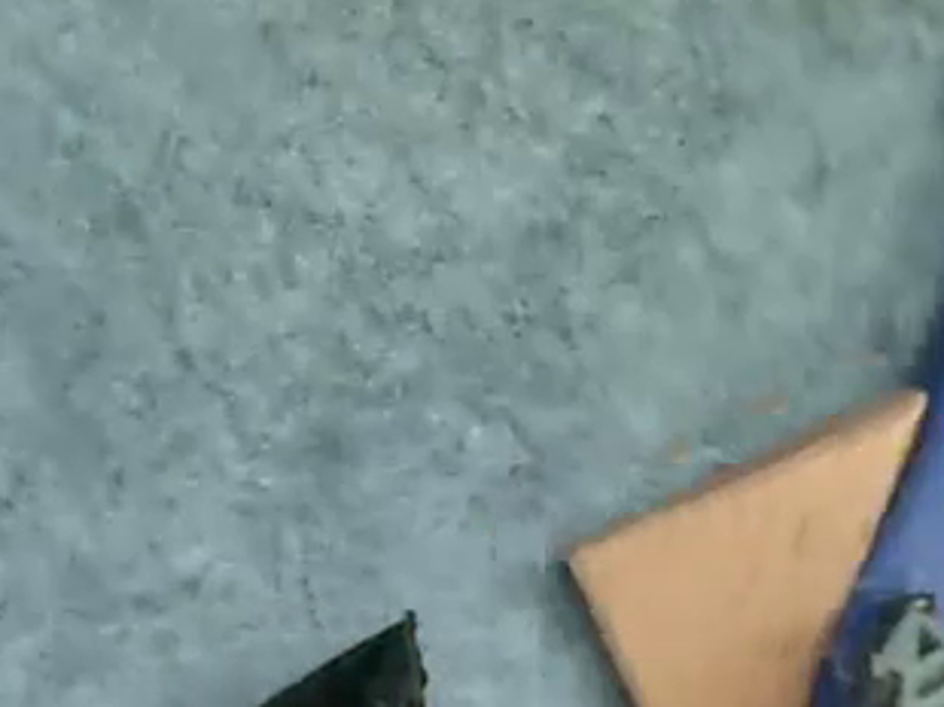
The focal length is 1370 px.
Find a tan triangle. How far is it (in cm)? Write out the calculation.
Location: (756, 601)
Endpoints: (577, 542), (830, 639)
Apparent size = √((830 - 577)² + (639 - 542)²) = 271 px
Actual size ≈ 2.5 cm
Distance = focal length × actual size / apparent size = 1370 × 2.5 / 271 = 12.6 cm
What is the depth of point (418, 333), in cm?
12.5
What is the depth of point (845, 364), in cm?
12.8
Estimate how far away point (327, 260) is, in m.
0.124
